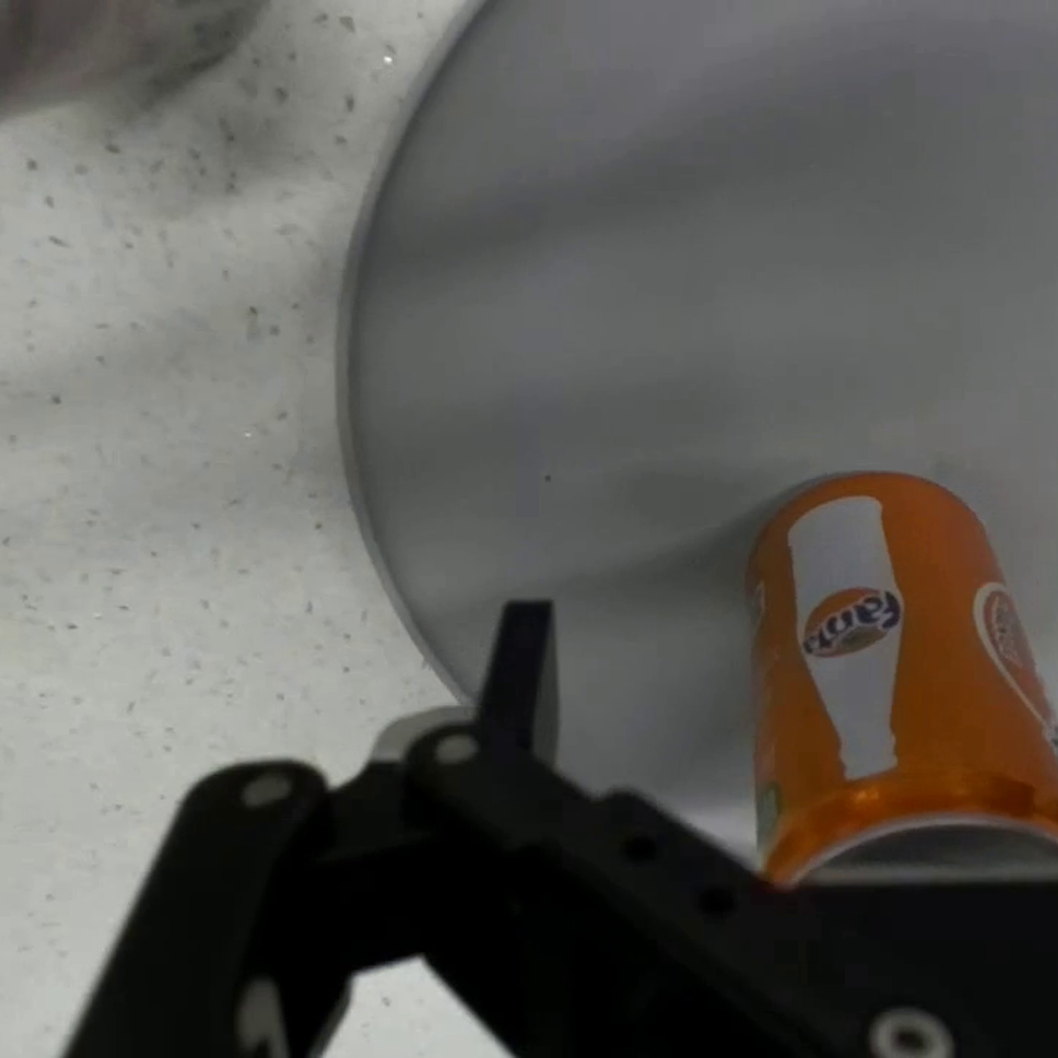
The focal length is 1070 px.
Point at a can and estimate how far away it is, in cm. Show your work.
Location: (905, 661)
Edges: (756, 682), (1035, 665)
Span in the image = √((1035 - 756)² + (682 - 665)²) = 280 px
Real span ≈ 5.2 cm
Distance = focal length × real span / span in the image = 1070 × 5.2 / 280 = 19.9 cm
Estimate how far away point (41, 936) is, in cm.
35.0
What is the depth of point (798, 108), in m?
0.208
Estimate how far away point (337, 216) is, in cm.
22.7
